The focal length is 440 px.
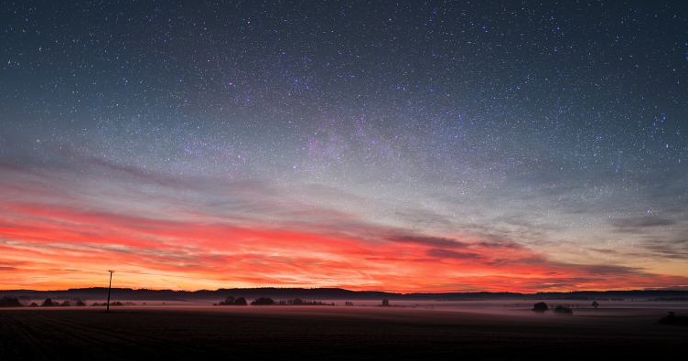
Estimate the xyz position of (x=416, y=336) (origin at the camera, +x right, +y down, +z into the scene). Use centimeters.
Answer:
(677, 1478, 4081)

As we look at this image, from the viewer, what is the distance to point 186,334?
3946 cm

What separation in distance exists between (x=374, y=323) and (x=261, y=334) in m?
24.8

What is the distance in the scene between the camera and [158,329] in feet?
149

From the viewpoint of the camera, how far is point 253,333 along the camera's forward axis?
43.6 m

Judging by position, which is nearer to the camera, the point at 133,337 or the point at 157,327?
the point at 133,337

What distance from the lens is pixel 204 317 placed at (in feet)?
247

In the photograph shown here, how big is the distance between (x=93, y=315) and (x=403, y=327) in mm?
54556

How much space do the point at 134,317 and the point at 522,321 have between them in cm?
6606

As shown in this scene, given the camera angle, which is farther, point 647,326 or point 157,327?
point 647,326

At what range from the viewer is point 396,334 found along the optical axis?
42899 mm

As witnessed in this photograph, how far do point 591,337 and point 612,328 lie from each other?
2110 centimetres

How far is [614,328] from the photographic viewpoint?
59022 millimetres

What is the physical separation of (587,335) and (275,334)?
31.9 m

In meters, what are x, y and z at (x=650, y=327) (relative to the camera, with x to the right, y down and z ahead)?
(44.39, 21.67, 62.87)

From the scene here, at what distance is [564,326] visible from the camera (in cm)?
6332

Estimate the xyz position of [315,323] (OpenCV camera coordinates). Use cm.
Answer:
(-396, 2017, 6085)

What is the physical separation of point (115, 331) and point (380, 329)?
27.5 meters

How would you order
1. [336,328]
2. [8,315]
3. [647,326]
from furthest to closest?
[8,315] > [647,326] > [336,328]

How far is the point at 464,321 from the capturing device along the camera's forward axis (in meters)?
75.8

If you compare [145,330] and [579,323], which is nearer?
[145,330]

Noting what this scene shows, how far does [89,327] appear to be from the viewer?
47821 mm

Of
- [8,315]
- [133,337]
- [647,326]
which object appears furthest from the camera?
[8,315]
